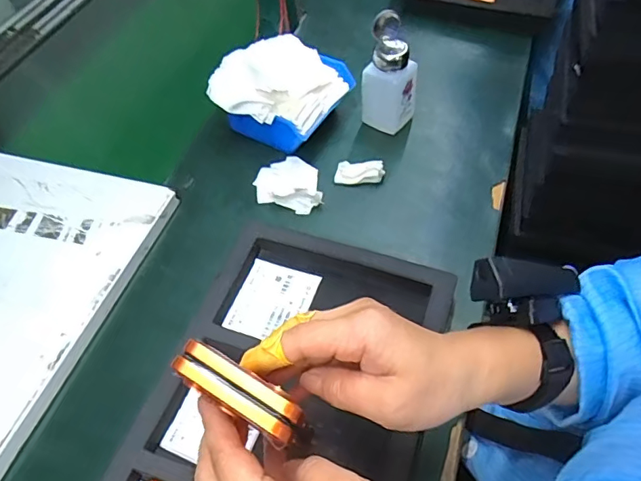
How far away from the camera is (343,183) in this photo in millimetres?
574

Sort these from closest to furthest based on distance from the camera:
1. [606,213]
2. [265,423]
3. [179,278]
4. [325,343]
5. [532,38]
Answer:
[265,423], [325,343], [179,278], [606,213], [532,38]

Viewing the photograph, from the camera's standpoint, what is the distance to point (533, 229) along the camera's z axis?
2.140 ft

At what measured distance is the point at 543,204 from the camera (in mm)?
612

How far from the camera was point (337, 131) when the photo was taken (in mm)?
638

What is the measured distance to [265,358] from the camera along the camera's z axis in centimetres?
28.7

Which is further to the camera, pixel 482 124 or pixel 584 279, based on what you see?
pixel 482 124

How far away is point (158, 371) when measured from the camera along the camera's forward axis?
1.456 ft

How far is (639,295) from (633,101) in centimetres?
23.4

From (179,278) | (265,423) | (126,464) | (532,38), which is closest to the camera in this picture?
(265,423)

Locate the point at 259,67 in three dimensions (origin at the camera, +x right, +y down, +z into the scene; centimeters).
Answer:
(-7.2, -20.3, 56.8)

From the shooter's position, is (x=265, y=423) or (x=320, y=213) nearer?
(x=265, y=423)

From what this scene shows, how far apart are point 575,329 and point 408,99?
0.36m

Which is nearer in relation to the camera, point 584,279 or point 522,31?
point 584,279

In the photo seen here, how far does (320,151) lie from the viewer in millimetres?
612

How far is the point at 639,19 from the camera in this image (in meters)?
0.40

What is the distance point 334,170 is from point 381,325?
33.5 centimetres

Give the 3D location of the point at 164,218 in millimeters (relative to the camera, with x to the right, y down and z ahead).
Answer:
(-175, -25, 546)

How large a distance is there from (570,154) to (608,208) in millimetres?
106

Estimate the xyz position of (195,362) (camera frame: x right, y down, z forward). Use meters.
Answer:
(-0.068, 0.066, 0.263)

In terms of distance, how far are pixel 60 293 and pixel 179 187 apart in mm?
177

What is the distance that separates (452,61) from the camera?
73.7cm

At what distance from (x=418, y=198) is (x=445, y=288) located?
0.482 feet
